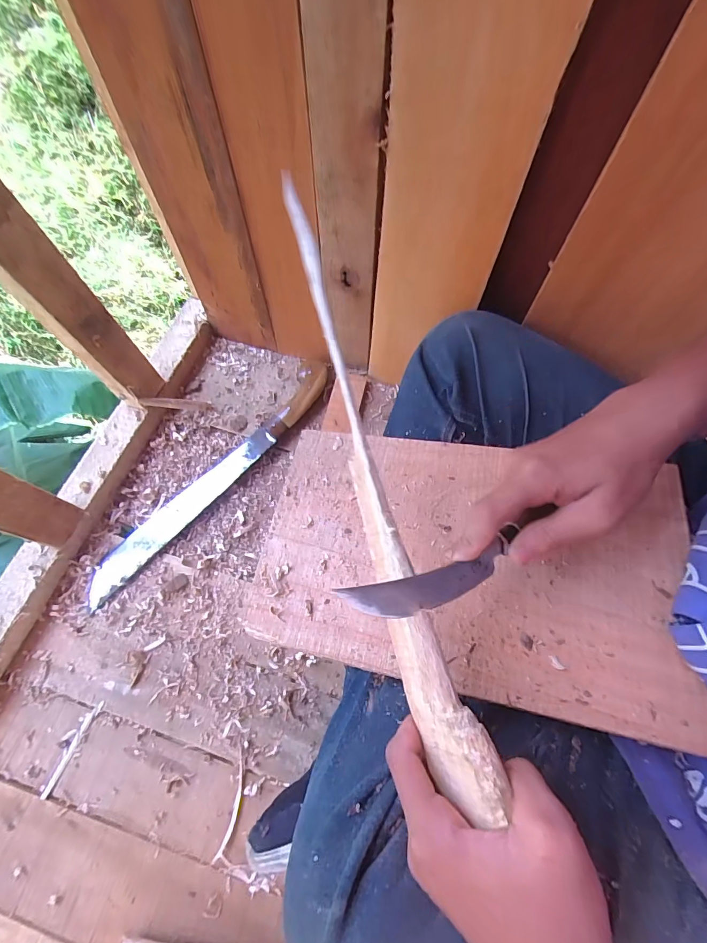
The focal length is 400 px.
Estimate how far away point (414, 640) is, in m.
0.24
